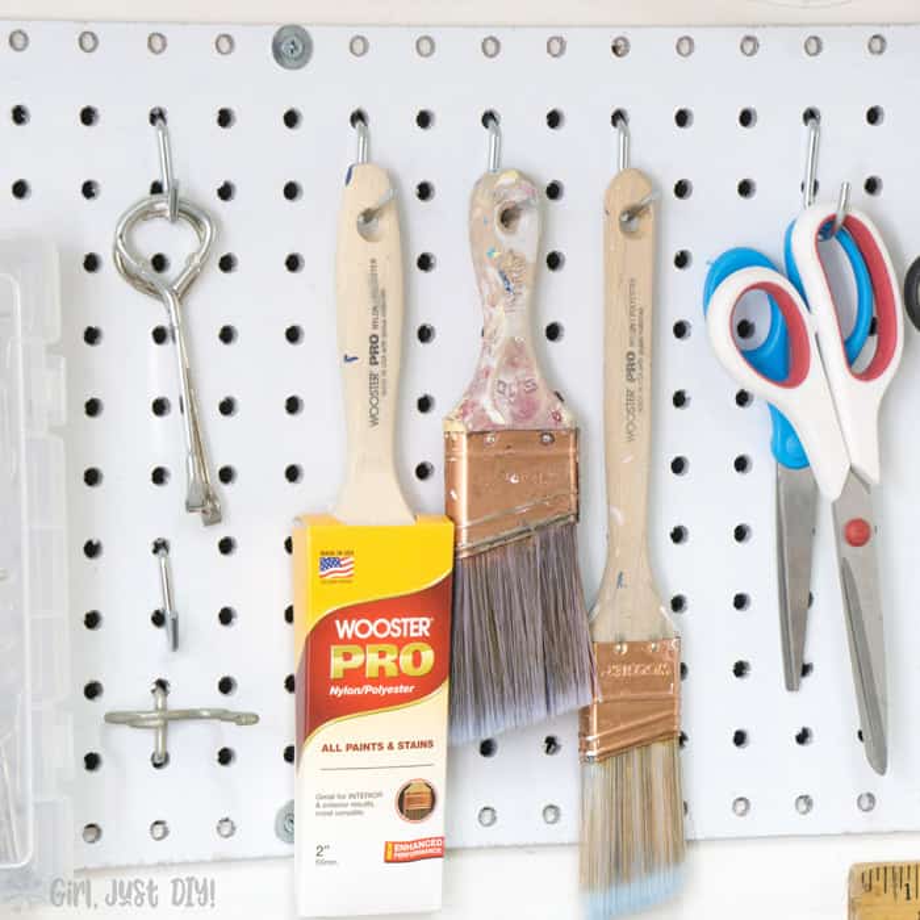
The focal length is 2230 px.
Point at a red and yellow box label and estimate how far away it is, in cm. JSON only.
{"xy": [372, 713], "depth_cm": 75.3}
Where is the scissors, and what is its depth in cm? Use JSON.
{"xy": [820, 425], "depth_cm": 77.5}
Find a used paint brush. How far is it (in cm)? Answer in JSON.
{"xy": [632, 606], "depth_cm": 78.4}
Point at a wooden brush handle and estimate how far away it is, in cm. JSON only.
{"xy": [627, 418], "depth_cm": 78.1}
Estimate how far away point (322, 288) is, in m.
0.77
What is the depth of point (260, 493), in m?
0.78
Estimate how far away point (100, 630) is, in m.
0.77
